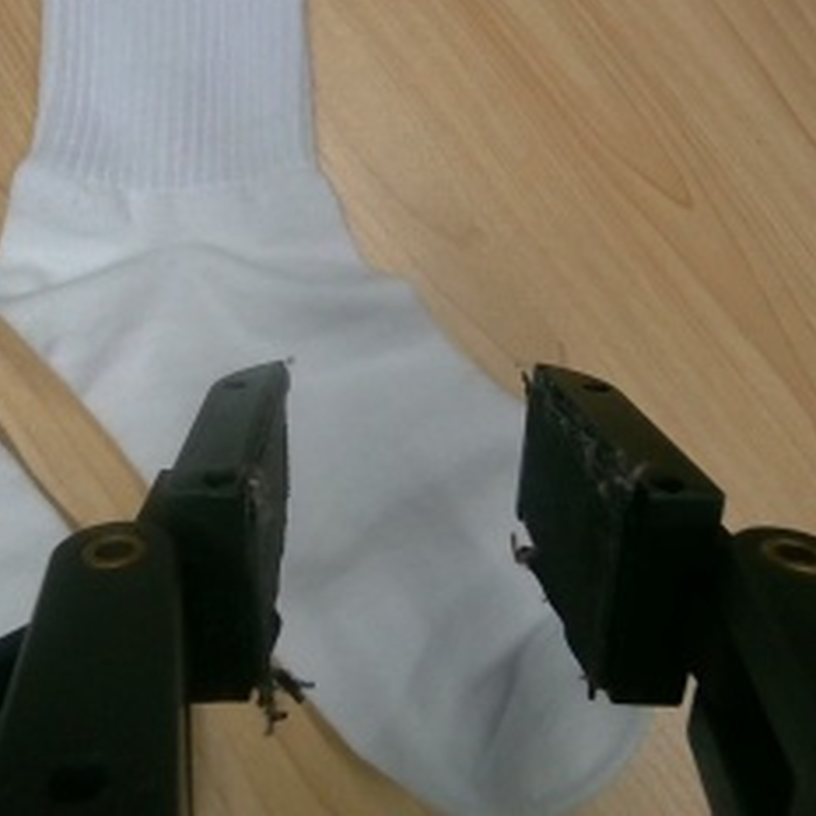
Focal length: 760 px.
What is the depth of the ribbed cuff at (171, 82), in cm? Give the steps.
Real span ≈ 6.9 cm
Edges: (43, 82), (306, 82)
Span in pixels = 306 − 43 = 263 px
Distance from the camera = focal length × real span ÷ span in pixels = 760 × 6.9 ÷ 263 = 19.9 cm
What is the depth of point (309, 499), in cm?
18.4
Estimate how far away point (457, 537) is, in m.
0.187
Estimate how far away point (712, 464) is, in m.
0.201
